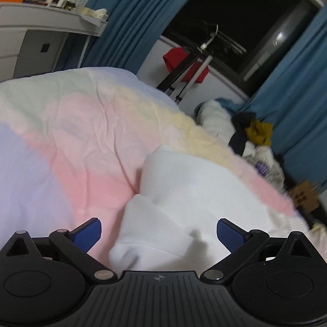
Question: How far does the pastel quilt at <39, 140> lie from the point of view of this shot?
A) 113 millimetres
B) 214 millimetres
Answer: B)

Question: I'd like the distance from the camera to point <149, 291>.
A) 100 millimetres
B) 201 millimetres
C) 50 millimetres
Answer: C)

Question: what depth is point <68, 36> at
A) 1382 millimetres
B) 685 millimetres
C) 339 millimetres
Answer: A)

